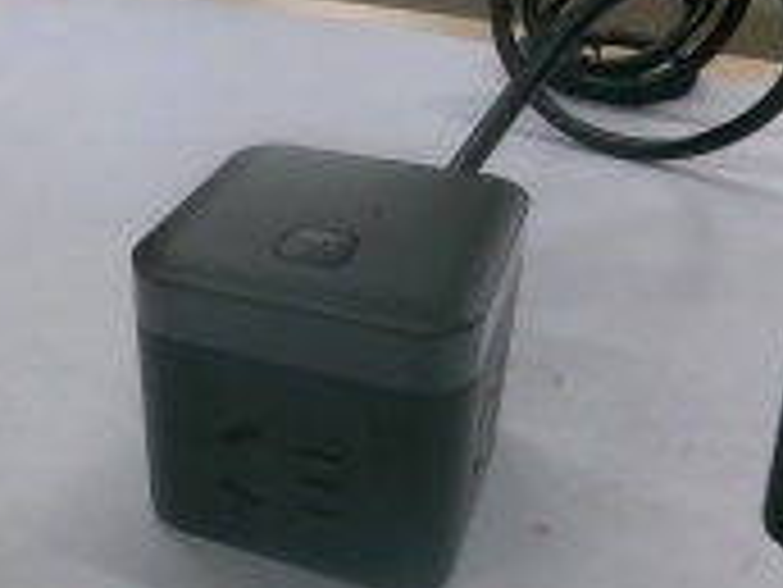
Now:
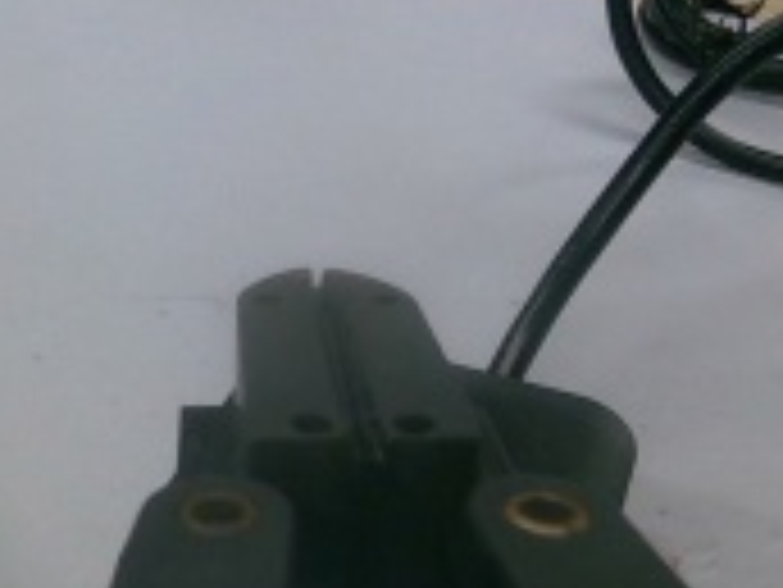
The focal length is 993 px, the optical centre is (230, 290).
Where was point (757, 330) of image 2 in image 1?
[616, 245]
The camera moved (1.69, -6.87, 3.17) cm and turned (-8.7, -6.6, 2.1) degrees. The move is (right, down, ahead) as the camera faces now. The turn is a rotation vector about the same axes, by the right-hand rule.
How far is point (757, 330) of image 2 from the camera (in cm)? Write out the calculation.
Match in image 1: (616, 245)
Lens distortion: small
With the camera's turn undone = (616, 245) rotated by (8.7, 6.6, -2.1) degrees = (759, 67)
Parallax in y = 67 − 330 = -263 px
Pixels from centre = 67 − 290 = -223 px
Depth = (focal length × move down − pixels from centre × move ahead) / parallax = (993 × (-6.87) − (-223) × 3.17) / (-263) = (-6821.91 − (-706.91)) / (-263) = -6115 / (-263) = 23.3 cm
